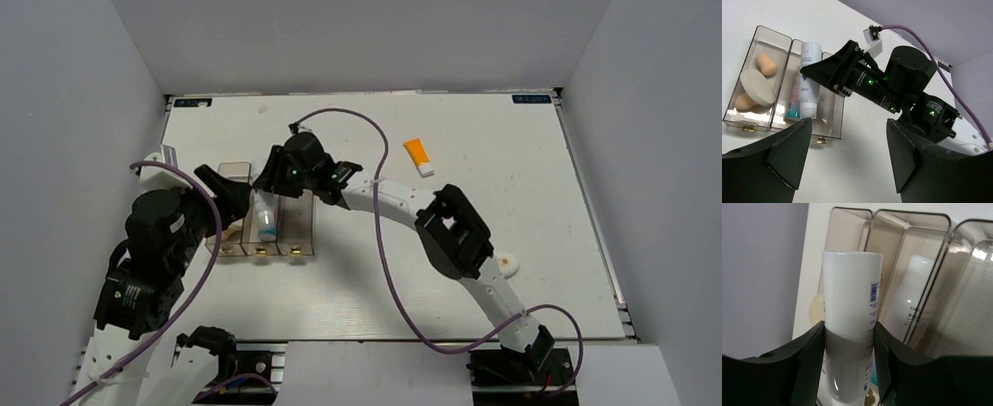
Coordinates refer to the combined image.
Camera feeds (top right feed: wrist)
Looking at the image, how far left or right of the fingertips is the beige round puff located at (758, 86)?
left 19.3 cm

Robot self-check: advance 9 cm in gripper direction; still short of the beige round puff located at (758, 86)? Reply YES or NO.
YES

